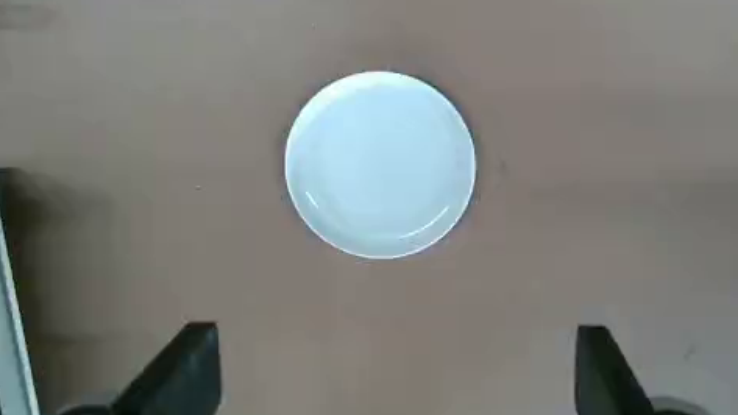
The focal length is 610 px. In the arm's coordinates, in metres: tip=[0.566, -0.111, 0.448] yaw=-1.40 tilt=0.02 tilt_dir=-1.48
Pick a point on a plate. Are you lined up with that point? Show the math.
Plate: pixel (379, 152)
Where the gripper would land: (422, 132)
Gap right in the picture: about -0.041 m
Gap up in the picture: about -0.019 m
Picture right, in the arm's axes = (cos(yaw), sin(yaw)) = (cos(-1.40), sin(-1.40)) = (0.170, -0.985)
Picture up, in the arm's axes = (-sin(yaw), cos(yaw)) = (0.985, 0.170)
Move = gap right * picture right + gap up * picture up = -0.041 * (0.170, -0.985) + (-0.019) * (0.985, 0.170) = (-0.026, 0.037) m
Target = tip + move = (0.566, -0.111) + (-0.026, 0.037) = (0.540, -0.074) m
Length of the move = sqrt((-0.026)^2 + 0.037^2) = 0.045 m
Lined up (within 0.02 m)? 0.045 >= 0.02, so no
